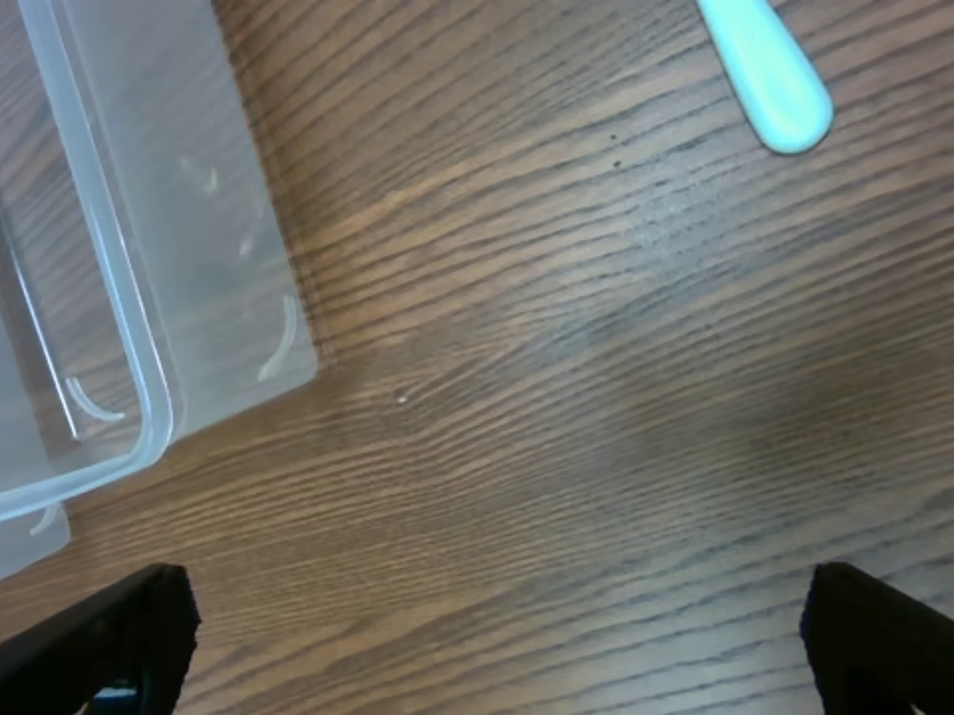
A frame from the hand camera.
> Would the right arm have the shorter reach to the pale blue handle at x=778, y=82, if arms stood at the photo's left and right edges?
yes
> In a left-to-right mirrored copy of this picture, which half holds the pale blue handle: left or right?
left
